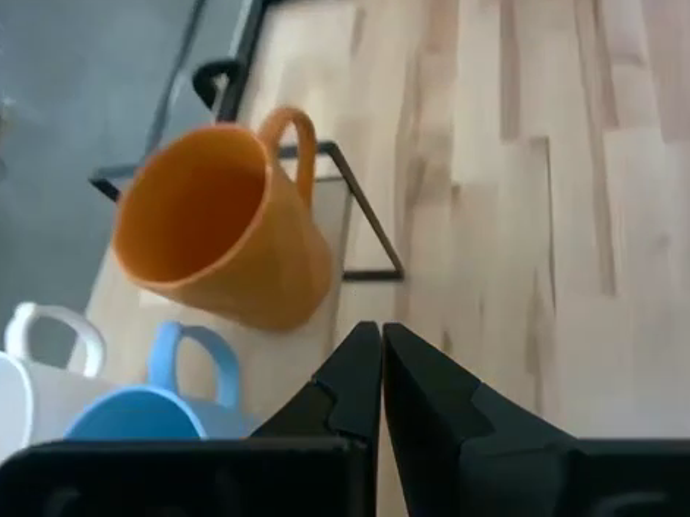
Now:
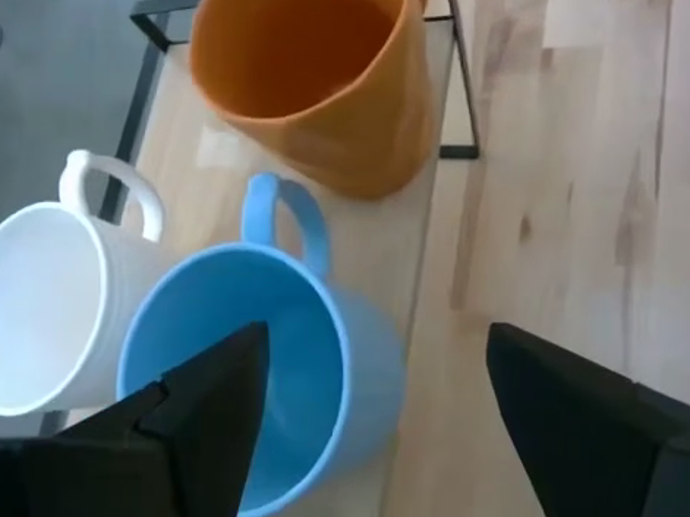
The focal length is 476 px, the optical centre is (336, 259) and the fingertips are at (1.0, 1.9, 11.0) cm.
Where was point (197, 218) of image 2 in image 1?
[138, 352]
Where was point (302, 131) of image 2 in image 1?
[195, 291]
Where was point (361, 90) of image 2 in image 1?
[236, 259]
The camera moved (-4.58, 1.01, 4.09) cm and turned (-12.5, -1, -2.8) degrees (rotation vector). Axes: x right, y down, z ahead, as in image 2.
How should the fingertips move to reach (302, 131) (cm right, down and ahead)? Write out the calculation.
Same point in image 1: (195, 291)
Lens distortion: small
Corrected for the turn = (195, 291) rotated by (12.5, 1, 2.8) degrees = (204, 180)
Shift in x = 204 - 302 = -98 px
Pixels from centre = 204 - 336 = -132 px
Depth = (focal length * move right - pixels from centre * move ahead) / shift = (476 * (-4.58) - (-132) * 4.09) / (-98) = (-2180.08 - (-539.88)) / (-98) = -1640.2 / (-98) = 16.7 cm
Right of the camera = (x - centre x) * depth / focal length = (302 - 336) * 16.7 / 476 = -1.2 cm
Down from the camera = (y - centre y) * depth / focal length = (131 - 259) * 16.7 / 476 = -4.5 cm
From the fingertips = (right, down, depth) - fingertips = (-1.2, -4.5, 16.7) - (1.0, 1.9, 11.0) = (-2.2, -6.4, 5.7) cm
Is that point where the fingertips would close? no
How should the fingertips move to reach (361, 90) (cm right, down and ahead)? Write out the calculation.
Same point in image 1: (236, 259)
Lens distortion: small
Corrected for the turn = (236, 259) rotated by (12.5, 1, 2.8) degrees = (245, 149)
Shift in x = 245 - 361 = -116 px
Pixels from centre = 245 - 336 = -91 px
Depth = (focal length * move right - pixels from centre * move ahead) / shift = (476 * (-4.58) - (-91) * 4.09) / (-116) = (-2180.08 - (-372.19)) / (-116) = -1807.89 / (-116) = 15.6 cm
Right of the camera = (x - centre x) * depth / focal length = (361 - 336) * 15.6 / 476 = 0.8 cm
Down from the camera = (y - centre y) * depth / focal length = (90 - 259) * 15.6 / 476 = -5.5 cm
From the fingertips = (right, down, depth) - fingertips = (0.8, -5.5, 15.6) - (1.0, 1.9, 11.0) = (-0.2, -7.4, 4.6) cm
Is that point where the fingertips would close? no
